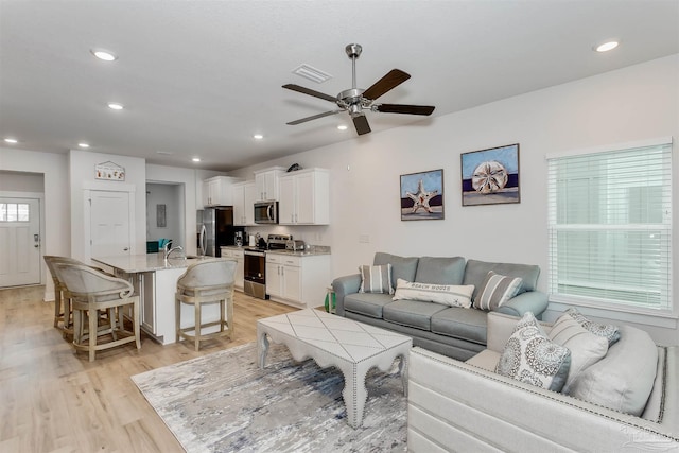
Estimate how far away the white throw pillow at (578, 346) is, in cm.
146.6
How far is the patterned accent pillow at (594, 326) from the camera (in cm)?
168.4
